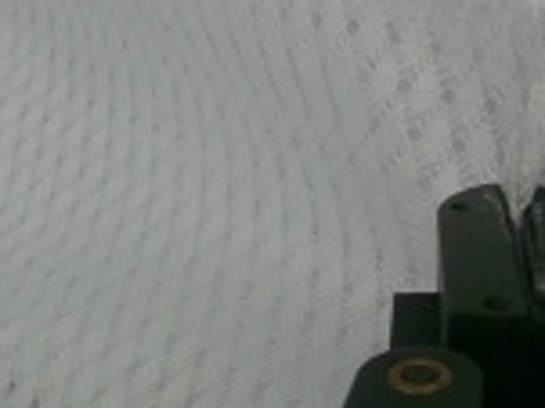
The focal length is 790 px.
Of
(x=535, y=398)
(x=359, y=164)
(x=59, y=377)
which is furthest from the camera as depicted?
(x=59, y=377)

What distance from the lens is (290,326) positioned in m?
0.147

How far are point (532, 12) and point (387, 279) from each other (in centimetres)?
5.3

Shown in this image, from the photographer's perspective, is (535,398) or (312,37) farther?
(312,37)

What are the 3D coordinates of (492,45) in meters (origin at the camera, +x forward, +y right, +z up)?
(0.135, 0.039, 0.028)

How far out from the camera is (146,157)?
0.185 metres

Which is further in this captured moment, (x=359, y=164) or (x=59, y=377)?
(x=59, y=377)

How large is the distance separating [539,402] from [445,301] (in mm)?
15

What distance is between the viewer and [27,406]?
0.179 meters

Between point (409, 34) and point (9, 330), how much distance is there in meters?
0.109

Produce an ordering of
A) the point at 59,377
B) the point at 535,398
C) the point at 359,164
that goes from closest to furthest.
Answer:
the point at 535,398, the point at 359,164, the point at 59,377

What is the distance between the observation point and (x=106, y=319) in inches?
6.91

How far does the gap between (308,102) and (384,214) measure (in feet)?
0.108

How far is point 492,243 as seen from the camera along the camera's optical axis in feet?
0.294

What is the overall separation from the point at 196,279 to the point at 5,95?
0.081 metres

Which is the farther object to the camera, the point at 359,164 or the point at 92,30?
the point at 92,30

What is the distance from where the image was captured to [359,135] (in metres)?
0.151

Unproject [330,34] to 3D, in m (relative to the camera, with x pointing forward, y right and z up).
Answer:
(0.161, 0.012, 0.034)

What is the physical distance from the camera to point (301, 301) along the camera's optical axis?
148 millimetres

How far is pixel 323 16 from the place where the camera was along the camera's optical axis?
16.4 centimetres

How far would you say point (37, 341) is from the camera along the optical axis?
0.183m

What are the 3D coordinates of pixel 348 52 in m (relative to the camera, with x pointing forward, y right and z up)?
(0.157, 0.016, 0.030)

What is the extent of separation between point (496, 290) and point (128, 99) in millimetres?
130
